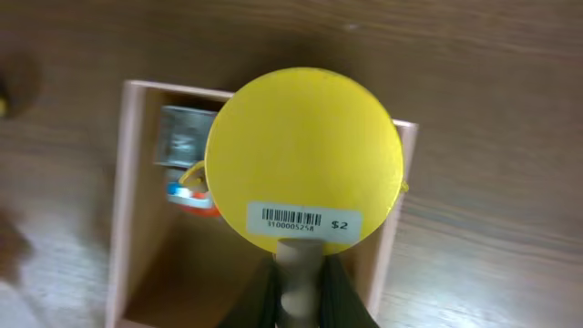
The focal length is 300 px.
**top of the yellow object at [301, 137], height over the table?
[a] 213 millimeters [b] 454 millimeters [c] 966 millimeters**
[a] 213 millimeters

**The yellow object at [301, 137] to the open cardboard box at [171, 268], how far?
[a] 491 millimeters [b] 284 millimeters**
[b] 284 millimeters

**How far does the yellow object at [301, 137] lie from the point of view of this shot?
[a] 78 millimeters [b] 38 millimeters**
[a] 78 millimeters

